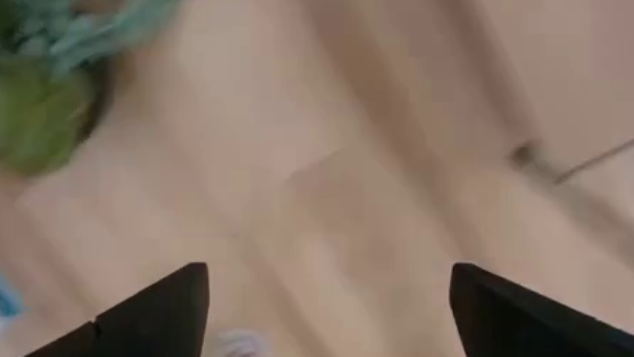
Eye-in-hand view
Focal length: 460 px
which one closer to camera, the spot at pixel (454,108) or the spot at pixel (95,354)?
the spot at pixel (95,354)

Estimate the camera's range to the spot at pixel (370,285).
33.7 centimetres

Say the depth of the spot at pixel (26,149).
23.2 centimetres

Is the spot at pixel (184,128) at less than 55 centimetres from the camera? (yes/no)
yes

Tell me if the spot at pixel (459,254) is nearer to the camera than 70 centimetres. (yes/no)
yes

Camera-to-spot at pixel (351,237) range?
32.6 centimetres

